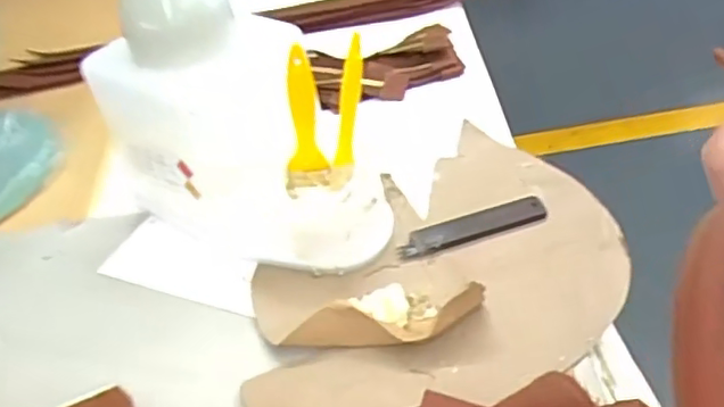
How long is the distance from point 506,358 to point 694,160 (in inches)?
63.33

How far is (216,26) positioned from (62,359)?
297 mm

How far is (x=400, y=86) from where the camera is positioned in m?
0.763

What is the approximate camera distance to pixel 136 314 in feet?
1.907

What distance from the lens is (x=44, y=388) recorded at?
544mm

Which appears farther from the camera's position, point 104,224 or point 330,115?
point 330,115

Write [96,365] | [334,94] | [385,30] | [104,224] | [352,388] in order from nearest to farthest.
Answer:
1. [352,388]
2. [96,365]
3. [104,224]
4. [334,94]
5. [385,30]

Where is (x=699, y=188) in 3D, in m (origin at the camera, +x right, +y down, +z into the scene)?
(0.919, -0.042, 1.898)

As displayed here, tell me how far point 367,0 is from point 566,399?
60.9 cm

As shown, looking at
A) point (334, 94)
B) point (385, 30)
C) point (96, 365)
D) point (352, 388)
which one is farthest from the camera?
point (385, 30)

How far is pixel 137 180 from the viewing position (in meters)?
0.657

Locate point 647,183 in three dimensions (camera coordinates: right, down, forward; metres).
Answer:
(0.780, -0.055, 1.908)

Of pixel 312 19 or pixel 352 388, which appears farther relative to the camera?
pixel 312 19

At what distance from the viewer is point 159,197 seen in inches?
25.55

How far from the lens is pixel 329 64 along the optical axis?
0.797m

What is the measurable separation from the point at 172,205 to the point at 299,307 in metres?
0.165

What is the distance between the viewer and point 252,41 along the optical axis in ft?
1.949

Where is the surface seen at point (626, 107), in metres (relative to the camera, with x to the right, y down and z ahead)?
(1.014, -0.369, 2.672)

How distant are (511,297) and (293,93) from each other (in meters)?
0.231

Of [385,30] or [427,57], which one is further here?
[385,30]

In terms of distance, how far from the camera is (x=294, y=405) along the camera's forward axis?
0.485m

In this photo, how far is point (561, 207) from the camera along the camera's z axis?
1.998 ft

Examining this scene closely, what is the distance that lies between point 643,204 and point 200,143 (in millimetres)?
1604
